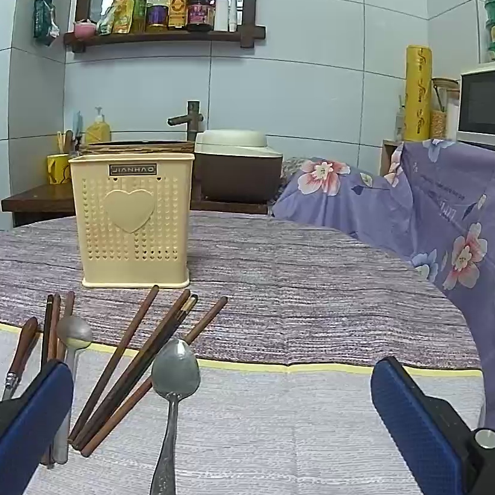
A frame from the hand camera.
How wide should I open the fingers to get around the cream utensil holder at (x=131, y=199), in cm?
Probably around 13.2 cm.
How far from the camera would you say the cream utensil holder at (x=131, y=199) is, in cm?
It's about 40.5 cm away.
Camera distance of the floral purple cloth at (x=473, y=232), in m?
The camera is 0.693 m from the floral purple cloth at (x=473, y=232).
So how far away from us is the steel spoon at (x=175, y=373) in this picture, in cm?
I'd say 26.9 cm.
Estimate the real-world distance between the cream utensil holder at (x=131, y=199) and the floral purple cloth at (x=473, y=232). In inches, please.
Somewhere around 28.6 in.
